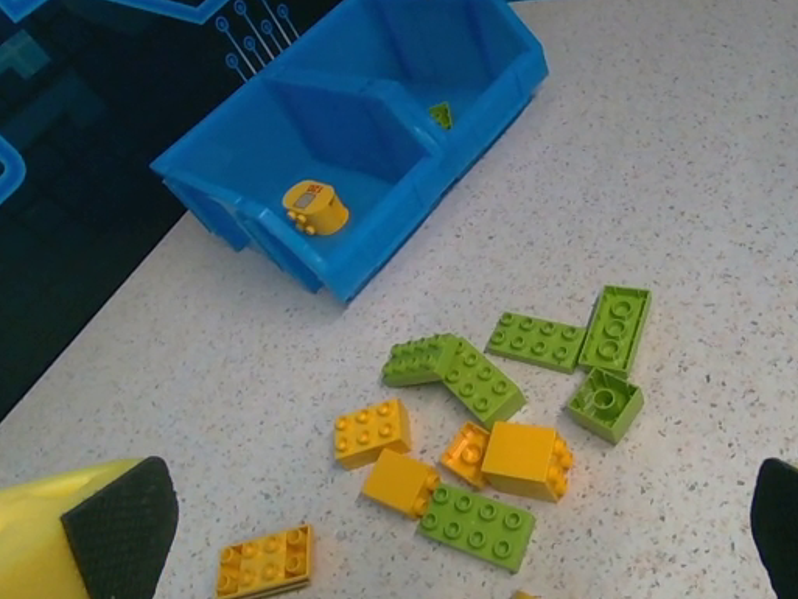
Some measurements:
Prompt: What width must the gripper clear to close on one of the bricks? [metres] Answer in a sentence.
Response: I'd put it at 0.03 meters.

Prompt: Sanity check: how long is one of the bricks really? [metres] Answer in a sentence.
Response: It comes to about 0.06 meters.

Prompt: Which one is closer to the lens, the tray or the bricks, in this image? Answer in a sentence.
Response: The bricks sit closer.

